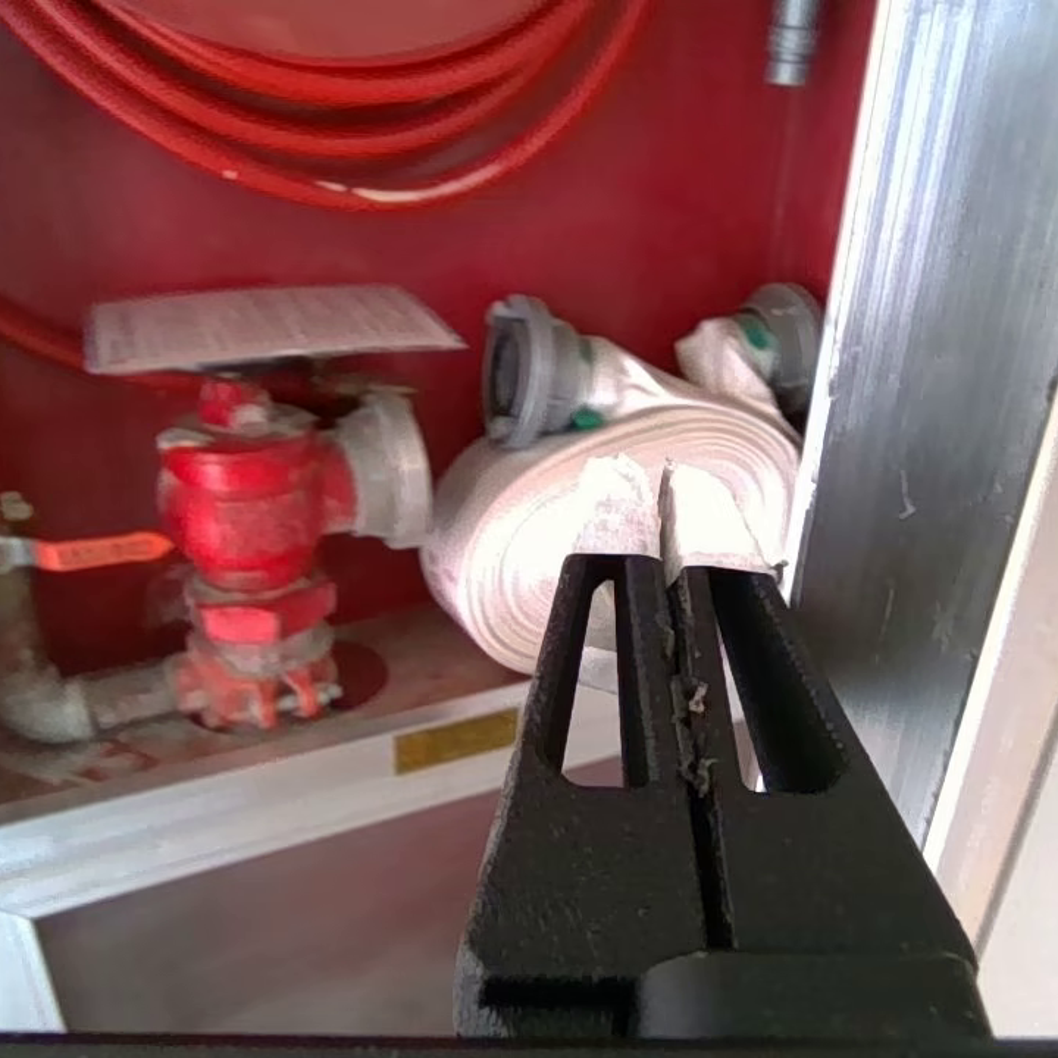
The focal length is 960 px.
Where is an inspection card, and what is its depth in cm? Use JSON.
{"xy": [265, 326], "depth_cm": 55.9}
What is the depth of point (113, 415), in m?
0.644
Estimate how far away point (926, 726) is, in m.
0.659
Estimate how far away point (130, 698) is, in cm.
64.2
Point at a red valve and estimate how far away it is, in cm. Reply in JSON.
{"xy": [247, 506], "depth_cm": 58.5}
